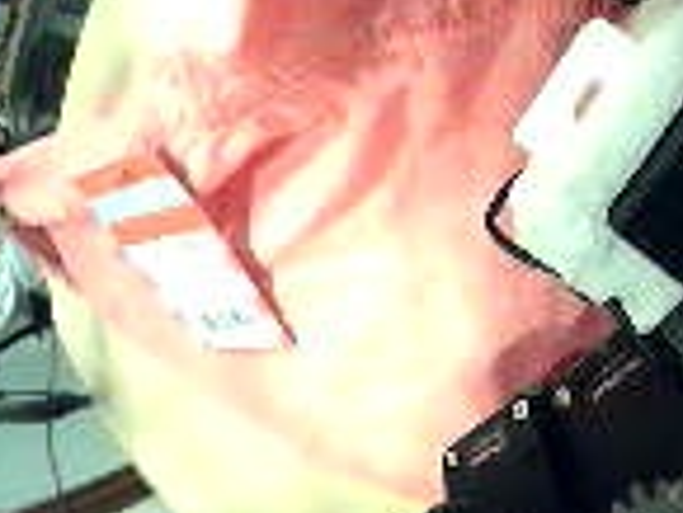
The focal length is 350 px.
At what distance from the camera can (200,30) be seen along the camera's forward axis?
21.2 cm

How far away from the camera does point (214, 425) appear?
0.259 metres

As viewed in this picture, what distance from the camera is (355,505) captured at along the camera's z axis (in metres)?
0.189

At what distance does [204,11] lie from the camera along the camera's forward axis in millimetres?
208

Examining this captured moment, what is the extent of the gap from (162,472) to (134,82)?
1.319 ft

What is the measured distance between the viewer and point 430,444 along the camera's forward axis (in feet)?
0.471

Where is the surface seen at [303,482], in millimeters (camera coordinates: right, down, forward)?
(-28, 143, 211)

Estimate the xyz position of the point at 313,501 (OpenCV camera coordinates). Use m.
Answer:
(-0.024, 0.158, 0.210)

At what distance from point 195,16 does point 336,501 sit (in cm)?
33.2

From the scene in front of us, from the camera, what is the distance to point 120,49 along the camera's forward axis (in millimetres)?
297

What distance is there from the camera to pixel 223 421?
0.817 ft

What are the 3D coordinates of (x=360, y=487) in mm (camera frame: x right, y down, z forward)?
(6, 129, 184)

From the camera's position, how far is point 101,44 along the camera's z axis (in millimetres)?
333

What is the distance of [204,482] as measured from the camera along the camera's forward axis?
29.6 cm
